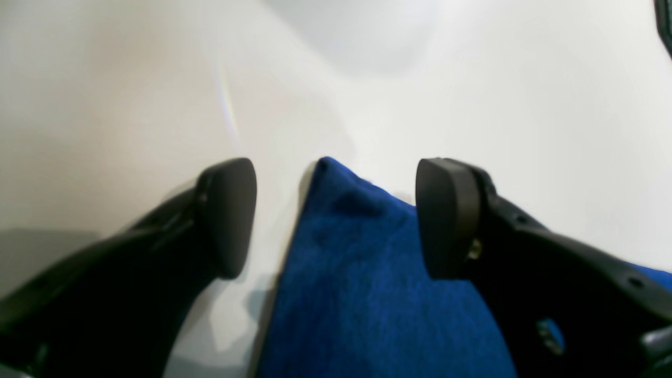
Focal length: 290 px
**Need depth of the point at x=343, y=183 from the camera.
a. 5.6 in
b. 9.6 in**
a.

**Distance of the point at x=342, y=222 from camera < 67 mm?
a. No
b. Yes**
a.

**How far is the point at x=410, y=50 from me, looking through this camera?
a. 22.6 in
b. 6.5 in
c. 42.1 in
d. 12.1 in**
b.

